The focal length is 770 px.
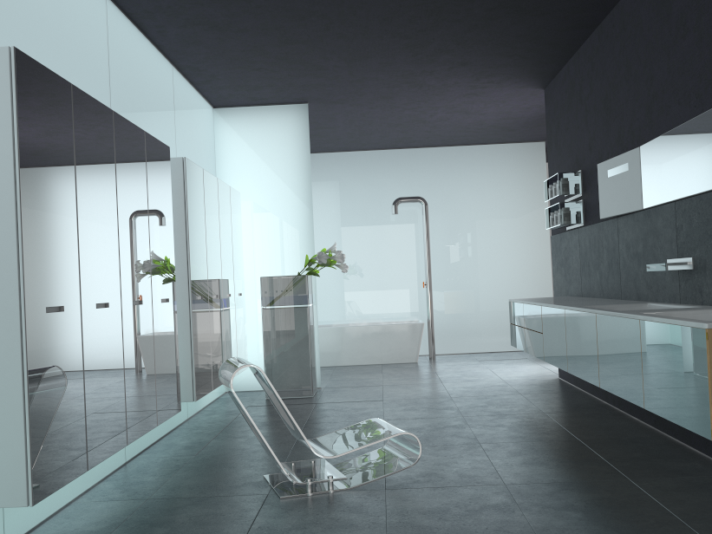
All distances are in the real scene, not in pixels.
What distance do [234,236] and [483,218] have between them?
6.07 meters

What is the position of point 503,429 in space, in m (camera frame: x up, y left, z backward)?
(-1.44, -1.31, -6.79)

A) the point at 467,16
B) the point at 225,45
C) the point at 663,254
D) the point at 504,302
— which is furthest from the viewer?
the point at 504,302

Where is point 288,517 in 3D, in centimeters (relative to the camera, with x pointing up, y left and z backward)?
(-147, 40, -450)

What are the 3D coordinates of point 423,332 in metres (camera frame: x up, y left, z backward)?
(-1.19, -1.23, -13.91)

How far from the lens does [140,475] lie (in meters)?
5.73

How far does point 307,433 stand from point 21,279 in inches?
152

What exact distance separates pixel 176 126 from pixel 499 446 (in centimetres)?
478

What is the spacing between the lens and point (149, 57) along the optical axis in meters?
7.40

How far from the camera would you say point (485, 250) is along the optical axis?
13.9 m

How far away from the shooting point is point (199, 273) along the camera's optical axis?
23.9 ft

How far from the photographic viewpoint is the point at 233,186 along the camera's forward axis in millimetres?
10209

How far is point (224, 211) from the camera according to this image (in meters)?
8.63

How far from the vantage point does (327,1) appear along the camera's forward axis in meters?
6.62

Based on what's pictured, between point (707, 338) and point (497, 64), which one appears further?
point (497, 64)

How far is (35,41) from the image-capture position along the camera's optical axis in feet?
16.1

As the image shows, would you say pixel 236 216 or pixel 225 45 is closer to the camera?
pixel 225 45

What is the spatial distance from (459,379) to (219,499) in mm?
5871

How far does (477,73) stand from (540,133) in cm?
436

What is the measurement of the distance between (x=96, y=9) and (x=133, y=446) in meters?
3.51

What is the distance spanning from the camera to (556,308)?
22.0 feet

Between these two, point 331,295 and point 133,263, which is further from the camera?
point 331,295

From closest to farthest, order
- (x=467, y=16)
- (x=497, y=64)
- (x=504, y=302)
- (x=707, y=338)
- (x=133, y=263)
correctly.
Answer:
1. (x=707, y=338)
2. (x=133, y=263)
3. (x=467, y=16)
4. (x=497, y=64)
5. (x=504, y=302)
